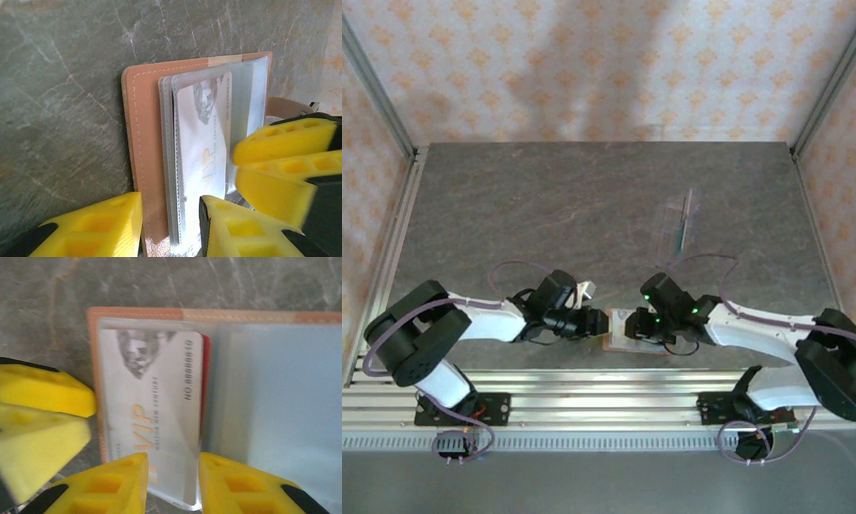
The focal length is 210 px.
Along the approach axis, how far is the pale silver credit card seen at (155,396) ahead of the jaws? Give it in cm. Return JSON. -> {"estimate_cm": 1.9}
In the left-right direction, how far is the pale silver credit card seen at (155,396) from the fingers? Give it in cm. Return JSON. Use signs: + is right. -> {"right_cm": -0.9}
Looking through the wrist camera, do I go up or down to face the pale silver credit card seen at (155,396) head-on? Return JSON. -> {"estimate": "up"}
